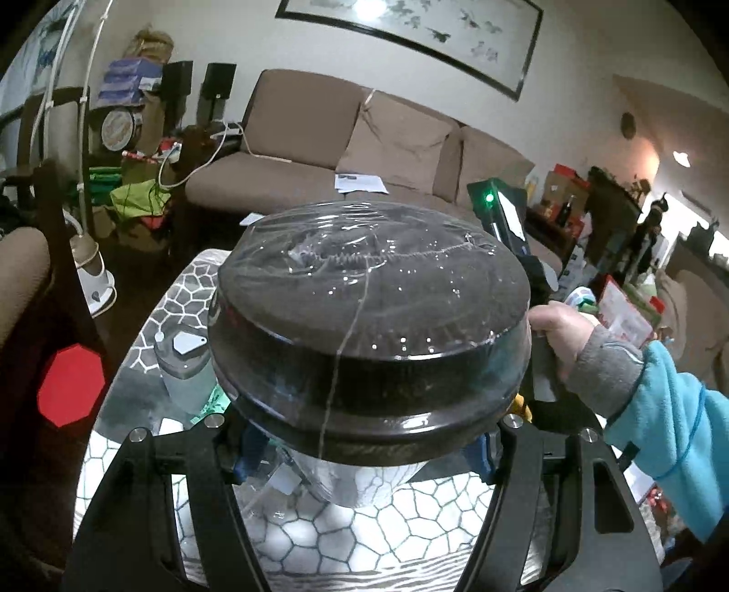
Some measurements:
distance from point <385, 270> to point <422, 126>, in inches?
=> ~60.5 inches
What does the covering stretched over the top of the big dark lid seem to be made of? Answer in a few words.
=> Clear plastic film
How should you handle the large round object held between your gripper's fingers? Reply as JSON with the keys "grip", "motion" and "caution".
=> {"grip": "firm and even on both sides, without squeezing hard", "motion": "slow and level", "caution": "the smooth, shiny surface may slip, so avoid tilting it"}
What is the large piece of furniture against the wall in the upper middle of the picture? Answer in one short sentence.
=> It is a brown sofa with cushions.
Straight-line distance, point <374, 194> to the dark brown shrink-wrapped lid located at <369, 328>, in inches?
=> ~42.6 inches
